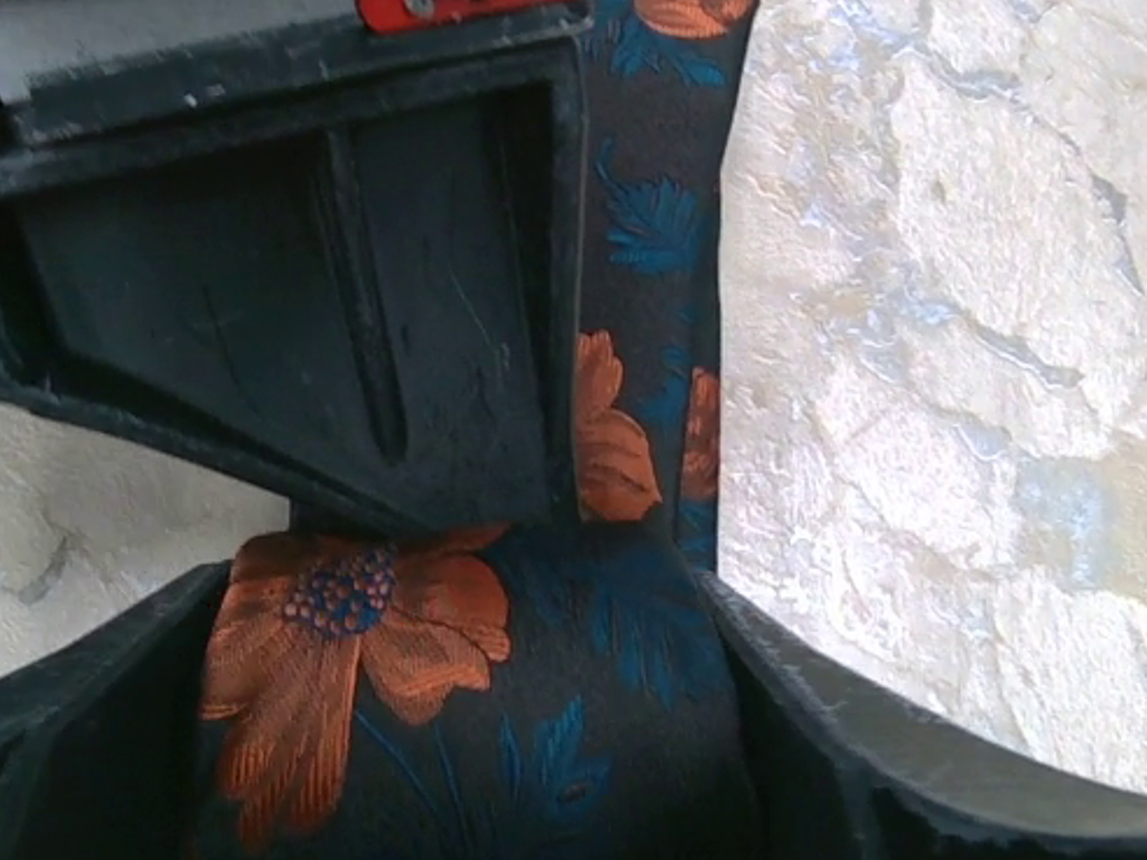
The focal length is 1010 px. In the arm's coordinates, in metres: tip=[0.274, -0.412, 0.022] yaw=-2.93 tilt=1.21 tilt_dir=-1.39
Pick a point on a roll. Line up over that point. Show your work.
Roll: pixel (458, 795)
Going straight down, the gripper lands at: (453, 605)
Error right in the picture ≈ -0.001 m
Error up in the picture ≈ -0.028 m
Picture right, in the arm's axes = (cos(yaw), sin(yaw)) = (cos(-2.93), sin(-2.93)) = (-0.978, -0.210)
Picture up, in the arm's axes = (-sin(yaw), cos(yaw)) = (0.210, -0.978)
Move = error right × picture right + error up × picture up = -0.001 × (-0.978, -0.210) + (-0.028) × (0.210, -0.978) = (-0.005, 0.028) m
Target = tip + move = (0.274, -0.412) + (-0.005, 0.028) = (0.269, -0.384) m
Distance to move = √((-0.005)² + 0.028²) = 0.028 m
Lined up before the move (within 0.02 m)? 0.028 ≥ 0.02, so no
